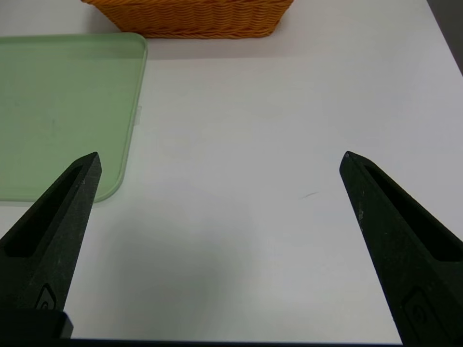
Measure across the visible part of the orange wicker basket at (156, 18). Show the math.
Actual size ~ 23.0 cm
Edges: (110, 19), (279, 19)
Apparent size = 279 - 110 = 169 px
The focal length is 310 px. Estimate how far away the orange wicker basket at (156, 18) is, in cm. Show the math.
Distance from the camera = focal length * actual size / apparent size = 310 * 23.0 / 169 = 42.2 cm
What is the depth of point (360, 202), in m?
0.103
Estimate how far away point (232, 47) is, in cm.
44.2
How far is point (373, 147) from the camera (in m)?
0.347
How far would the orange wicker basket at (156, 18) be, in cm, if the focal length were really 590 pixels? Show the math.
Distance from the camera = focal length * actual size / apparent size = 590 * 23.0 / 169 = 80.3 cm
